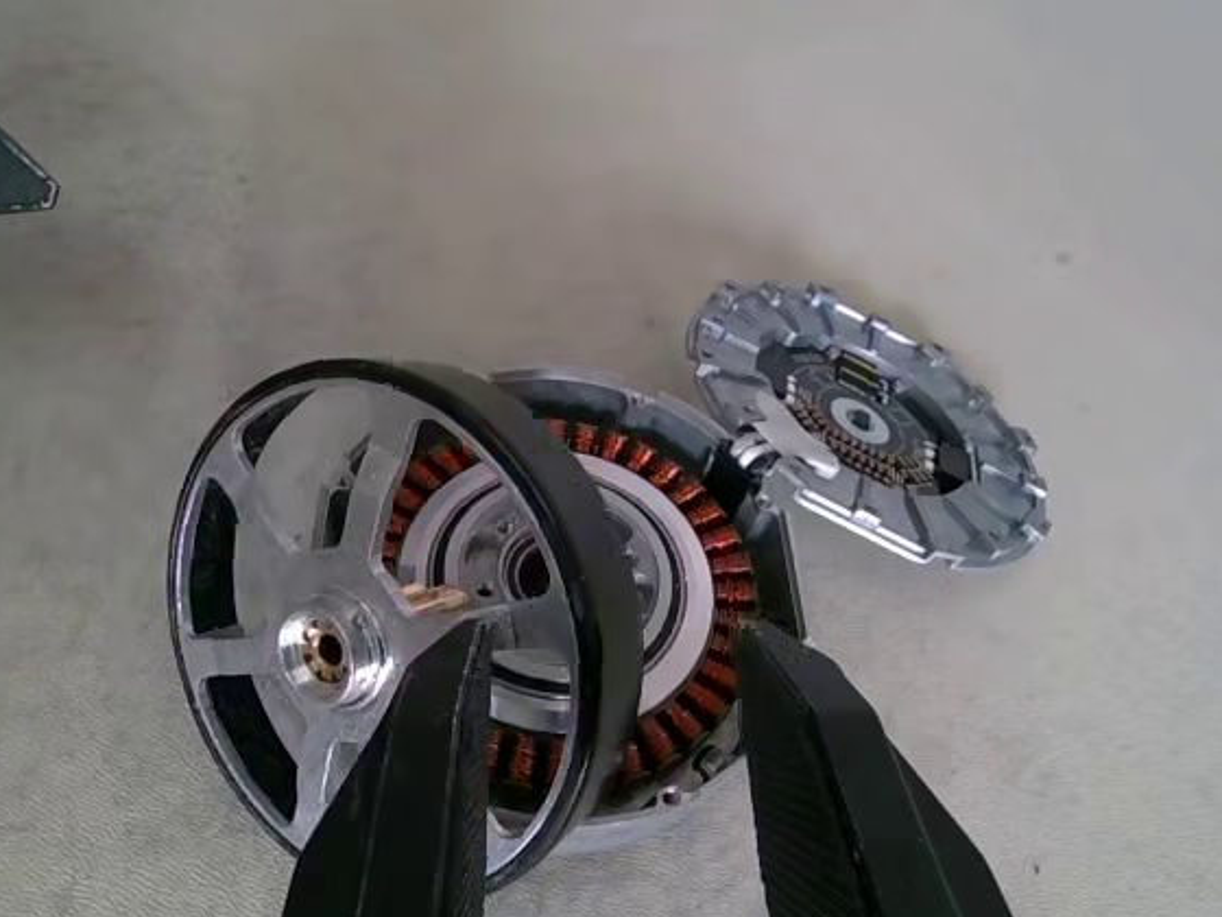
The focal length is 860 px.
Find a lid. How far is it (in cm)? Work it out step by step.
Position in the image: (860, 424)
Endpoints: (687, 337), (1048, 521)
Size in pixels = sqrt((1048 - 687)**2 + (521 - 337)**2) = 405 px
True size ~ 9.2 cm
Depth = focal length * true size / size in pixels = 860 * 9.2 / 405 = 19.5 cm
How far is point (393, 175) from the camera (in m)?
0.250
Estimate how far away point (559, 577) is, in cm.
10.0
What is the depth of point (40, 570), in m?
0.176
